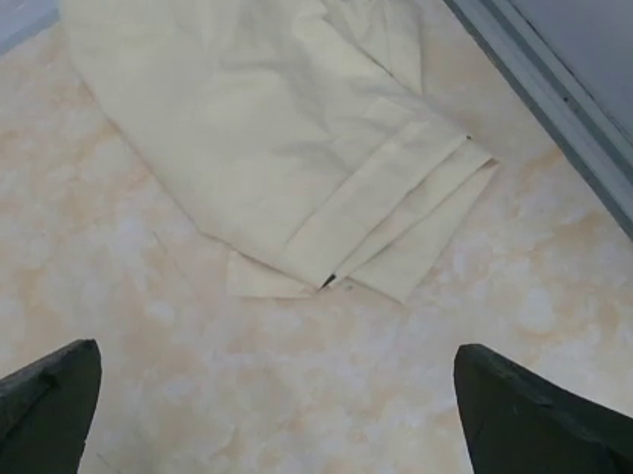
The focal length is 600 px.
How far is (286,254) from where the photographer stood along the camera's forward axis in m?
0.386

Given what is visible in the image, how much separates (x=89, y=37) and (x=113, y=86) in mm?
40

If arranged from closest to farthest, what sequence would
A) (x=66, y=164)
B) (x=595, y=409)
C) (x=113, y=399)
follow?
(x=595, y=409), (x=113, y=399), (x=66, y=164)

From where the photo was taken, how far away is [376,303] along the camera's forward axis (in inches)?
15.64

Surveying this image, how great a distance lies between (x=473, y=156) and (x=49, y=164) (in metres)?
0.329

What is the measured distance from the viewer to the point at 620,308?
37.2 cm

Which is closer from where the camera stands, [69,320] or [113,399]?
[113,399]

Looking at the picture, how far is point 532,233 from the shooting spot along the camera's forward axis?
39.6 centimetres

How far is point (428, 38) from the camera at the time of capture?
45.7cm

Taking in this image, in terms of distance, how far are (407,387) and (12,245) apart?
1.053 feet

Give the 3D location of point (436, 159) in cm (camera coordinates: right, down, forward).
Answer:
(7.5, -4.8, 38.3)

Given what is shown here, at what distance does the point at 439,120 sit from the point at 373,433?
0.673 ft

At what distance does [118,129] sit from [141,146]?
2.09 inches

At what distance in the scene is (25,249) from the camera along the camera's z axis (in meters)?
0.457

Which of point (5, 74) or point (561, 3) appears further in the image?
point (5, 74)

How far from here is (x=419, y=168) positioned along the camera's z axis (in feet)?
1.255

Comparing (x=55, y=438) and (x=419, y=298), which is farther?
(x=419, y=298)

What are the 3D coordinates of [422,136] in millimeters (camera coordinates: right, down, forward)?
(67, -63, 391)

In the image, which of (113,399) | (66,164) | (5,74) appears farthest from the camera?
(5,74)

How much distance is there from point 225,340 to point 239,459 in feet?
0.260

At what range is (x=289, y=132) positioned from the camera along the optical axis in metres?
0.405

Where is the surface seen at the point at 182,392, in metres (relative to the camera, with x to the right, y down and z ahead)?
(-0.091, 0.106, 0.399)

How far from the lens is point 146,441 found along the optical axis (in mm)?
392
